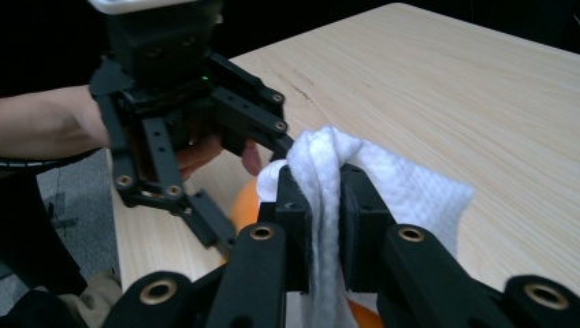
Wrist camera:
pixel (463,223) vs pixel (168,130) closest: pixel (168,130)
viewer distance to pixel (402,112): 35.6 centimeters
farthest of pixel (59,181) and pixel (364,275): pixel (59,181)
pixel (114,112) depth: 15.3 centimeters
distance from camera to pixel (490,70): 39.6 centimeters
